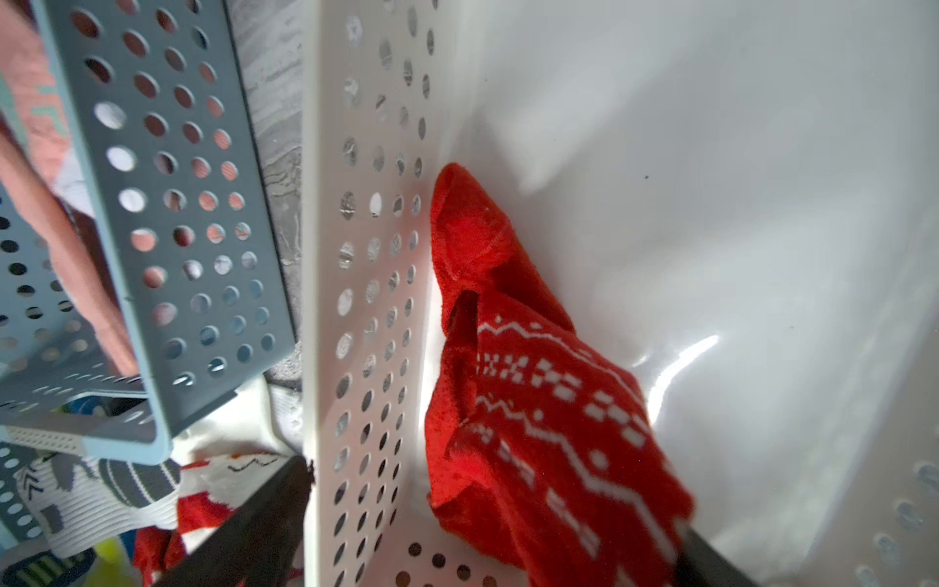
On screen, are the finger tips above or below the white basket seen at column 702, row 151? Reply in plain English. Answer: In the shot, the finger tips are below the white basket seen at column 702, row 151.
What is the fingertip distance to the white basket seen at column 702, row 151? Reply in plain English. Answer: approx 14.1 cm
